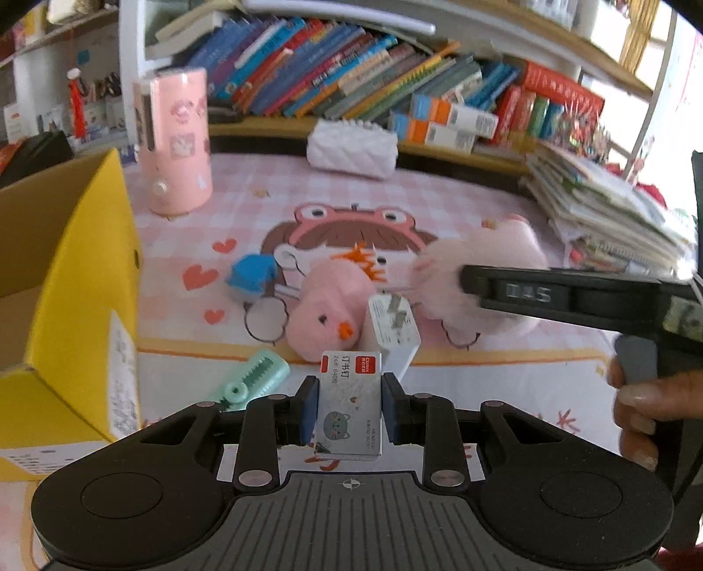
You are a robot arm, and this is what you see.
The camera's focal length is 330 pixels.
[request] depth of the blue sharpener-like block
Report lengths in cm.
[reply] 23.9 cm
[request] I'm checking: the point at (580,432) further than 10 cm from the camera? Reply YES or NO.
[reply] YES
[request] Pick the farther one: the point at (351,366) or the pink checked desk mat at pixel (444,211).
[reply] The pink checked desk mat at pixel (444,211)
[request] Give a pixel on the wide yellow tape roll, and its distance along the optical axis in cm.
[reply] No wide yellow tape roll in view, so I can't say.
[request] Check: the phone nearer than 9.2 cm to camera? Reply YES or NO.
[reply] This photo doesn't show any phone.
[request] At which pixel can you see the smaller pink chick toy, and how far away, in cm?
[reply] (330,316), 20.4 cm
